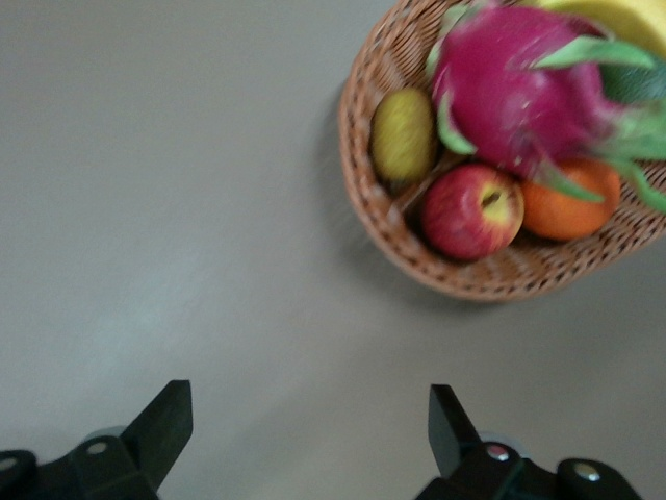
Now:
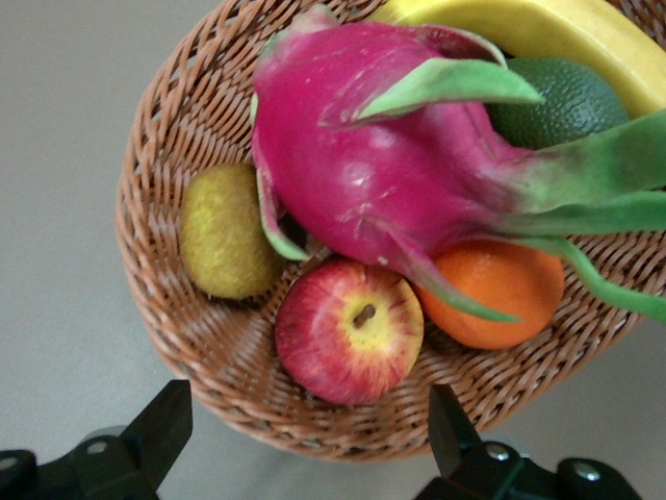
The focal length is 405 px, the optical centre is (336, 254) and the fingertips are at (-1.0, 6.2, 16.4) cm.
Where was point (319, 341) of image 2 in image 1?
[464, 209]
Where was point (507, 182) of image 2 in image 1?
[610, 119]
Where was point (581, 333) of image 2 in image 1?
[620, 238]
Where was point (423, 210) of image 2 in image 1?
[556, 130]
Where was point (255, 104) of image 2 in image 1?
[437, 53]
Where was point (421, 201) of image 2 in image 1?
[557, 124]
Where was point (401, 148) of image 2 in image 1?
[553, 89]
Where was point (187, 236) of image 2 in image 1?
[384, 132]
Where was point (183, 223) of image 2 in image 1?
[380, 123]
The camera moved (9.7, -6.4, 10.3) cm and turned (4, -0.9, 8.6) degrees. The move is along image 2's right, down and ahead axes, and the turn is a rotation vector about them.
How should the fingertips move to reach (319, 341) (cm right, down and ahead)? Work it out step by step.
Match in image 1: (464, 209)
Lens distortion: small
Corrected for the turn = (464, 209) rotated by (-4, 0.9, -8.6) degrees = (464, 218)
Disparity in x = 464 − 319 = 145 px
Pixels from centre = 464 − 336 = 128 px
Depth = (focal length × move right − pixels from centre × move ahead) ÷ disparity = (405 × 9.7 − 128 × 10.3) ÷ 145 = (3928.5 − 1318.4) ÷ 145 = 2610.1 ÷ 145 = 18.0 cm
Right of the camera = (x − centre x) × depth ÷ focal length = (319 − 336) × 18.0 ÷ 405 = -0.8 cm
Down from the camera = (y − centre y) × depth ÷ focal length = (341 − 254) × 18.0 ÷ 405 = 3.9 cm
From the fingertips = (right, down, depth) − fingertips = (-0.8, 3.9, 18.0) − (-1.0, 6.2, 16.4) = (0.2, -2.3, 1.6) cm
Between the fingers? no
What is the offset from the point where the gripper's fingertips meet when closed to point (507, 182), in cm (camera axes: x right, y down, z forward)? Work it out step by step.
Match in image 1: (610, 119)
Lens distortion: small
Corrected for the turn = (610, 119) rotated by (-4, 0.9, -8.6) degrees = (592, 109)
Disparity in x = 592 − 507 = 85 px
Pixels from centre = 592 − 336 = 256 px
Depth = (focal length × move right − pixels from centre × move ahead) ÷ disparity = (405 × 9.7 − 256 × 10.3) ÷ 85 = (3928.5 − 2636.8) ÷ 85 = 1291.7 ÷ 85 = 15.2 cm
Right of the camera = (x − centre x) × depth ÷ focal length = (507 − 336) × 15.2 ÷ 405 = 6.4 cm
Down from the camera = (y − centre y) × depth ÷ focal length = (182 − 254) × 15.2 ÷ 405 = -2.7 cm
From the fingertips = (right, down, depth) − fingertips = (6.4, -2.7, 15.2) − (-1.0, 6.2, 16.4) = (7.4, -8.9, -1.2) cm
Between the fingers? no
